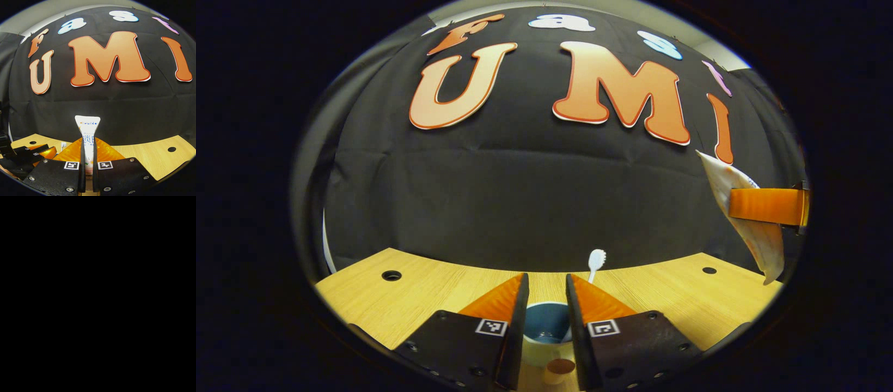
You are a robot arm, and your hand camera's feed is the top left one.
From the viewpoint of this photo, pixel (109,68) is 35 centimeters away.
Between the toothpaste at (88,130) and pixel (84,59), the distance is 36 centimeters.
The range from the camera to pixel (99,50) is 35 centimeters.
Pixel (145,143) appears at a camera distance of 37 centimeters.
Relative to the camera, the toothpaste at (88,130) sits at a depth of 14 centimeters.
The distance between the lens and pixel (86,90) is 39 centimeters.
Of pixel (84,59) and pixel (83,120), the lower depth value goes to pixel (83,120).
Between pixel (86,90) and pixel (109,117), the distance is 17 centimeters.
